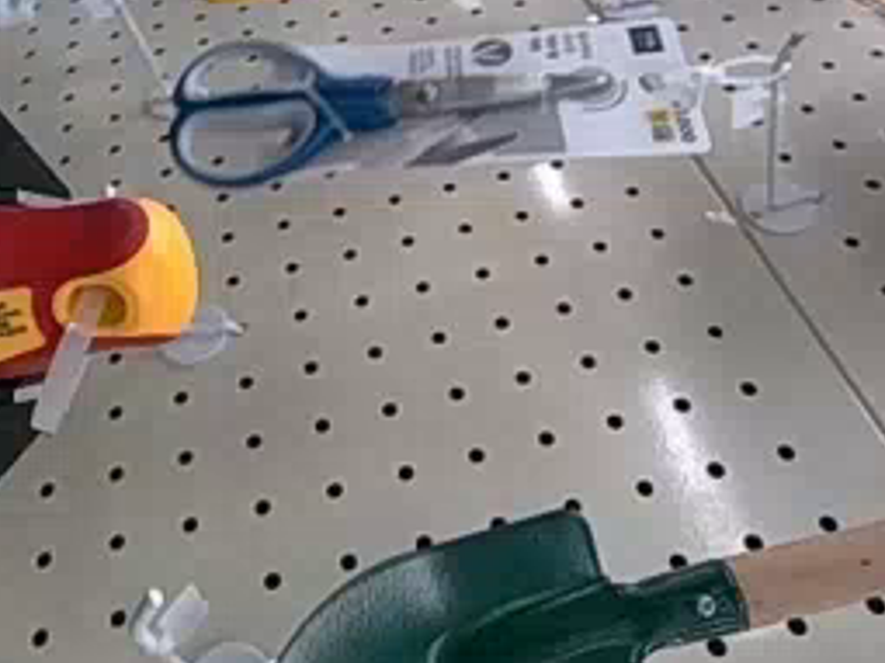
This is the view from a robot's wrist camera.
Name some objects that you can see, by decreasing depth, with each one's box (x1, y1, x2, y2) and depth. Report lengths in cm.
- white plastic hook: [715, 35, 826, 236]; 36.4 cm
- white plastic hook: [160, 305, 243, 368]; 34.7 cm

